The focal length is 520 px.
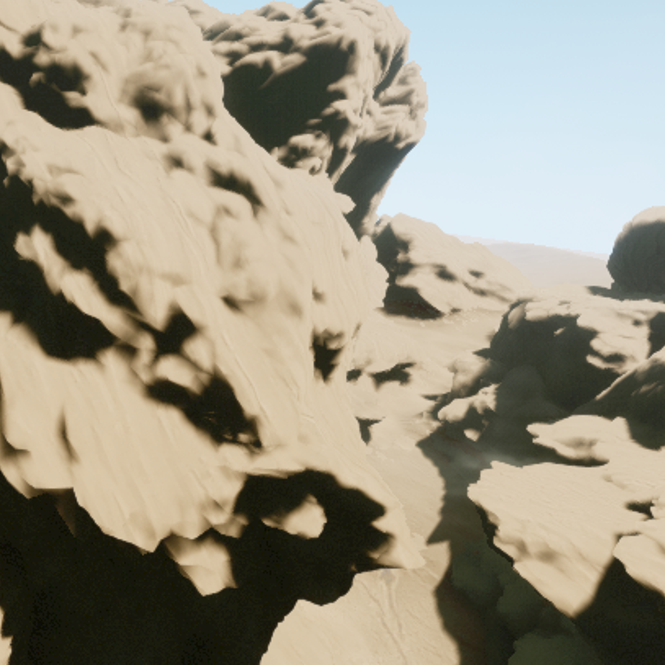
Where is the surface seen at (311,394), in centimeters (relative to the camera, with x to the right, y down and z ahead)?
(-136, 369, 3039)

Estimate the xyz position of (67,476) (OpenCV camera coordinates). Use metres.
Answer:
(-11.19, 6.07, 20.86)

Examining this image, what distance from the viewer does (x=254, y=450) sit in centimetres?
2454

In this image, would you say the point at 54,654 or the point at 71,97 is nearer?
the point at 54,654

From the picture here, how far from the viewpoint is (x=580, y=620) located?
2896 cm

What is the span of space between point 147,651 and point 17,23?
37.5 metres

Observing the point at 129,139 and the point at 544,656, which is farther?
the point at 544,656

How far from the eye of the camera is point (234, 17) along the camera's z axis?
157 ft

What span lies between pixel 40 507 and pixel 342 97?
4169 cm

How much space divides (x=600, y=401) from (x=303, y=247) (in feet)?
134

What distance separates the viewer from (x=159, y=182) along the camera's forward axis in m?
30.1

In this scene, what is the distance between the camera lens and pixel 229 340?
87.4ft

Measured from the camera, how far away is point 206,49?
3631 centimetres

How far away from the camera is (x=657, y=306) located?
6339 centimetres

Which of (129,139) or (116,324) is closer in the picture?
(116,324)

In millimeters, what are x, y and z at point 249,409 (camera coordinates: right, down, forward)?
(-4159, 3790, 25096)

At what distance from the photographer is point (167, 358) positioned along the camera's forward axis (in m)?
25.5

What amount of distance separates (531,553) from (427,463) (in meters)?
30.9

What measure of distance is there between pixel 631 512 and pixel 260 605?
25.7 m

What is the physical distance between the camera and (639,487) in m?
38.2

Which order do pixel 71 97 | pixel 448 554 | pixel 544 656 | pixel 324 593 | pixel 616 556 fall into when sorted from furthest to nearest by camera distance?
pixel 448 554 > pixel 544 656 > pixel 71 97 > pixel 616 556 > pixel 324 593

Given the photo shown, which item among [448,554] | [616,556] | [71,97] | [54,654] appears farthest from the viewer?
[448,554]

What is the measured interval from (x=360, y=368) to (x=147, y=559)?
58.0 m
